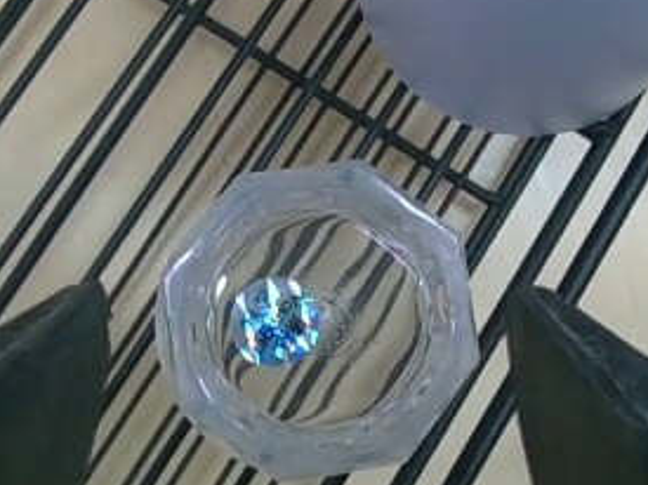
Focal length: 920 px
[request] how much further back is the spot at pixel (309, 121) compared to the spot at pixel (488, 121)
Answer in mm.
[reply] 145 mm.
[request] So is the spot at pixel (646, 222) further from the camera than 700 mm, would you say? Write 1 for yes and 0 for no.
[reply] 0
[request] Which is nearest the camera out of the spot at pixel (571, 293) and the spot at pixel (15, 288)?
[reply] The spot at pixel (571, 293).
